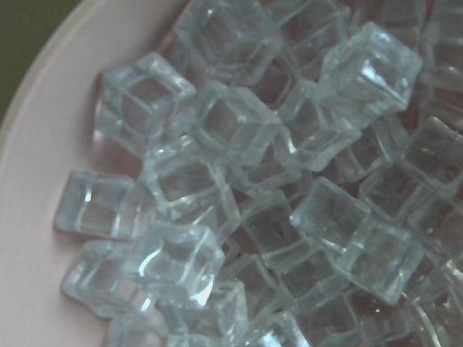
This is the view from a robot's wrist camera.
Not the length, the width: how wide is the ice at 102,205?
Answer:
Width-wise, the ice at 102,205 comes in at 2.0 centimetres.
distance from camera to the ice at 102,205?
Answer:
Measured from the camera, the ice at 102,205 is 13.1 centimetres away.
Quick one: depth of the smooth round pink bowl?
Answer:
The estimated depth of the smooth round pink bowl from the camera is 12.4 centimetres.
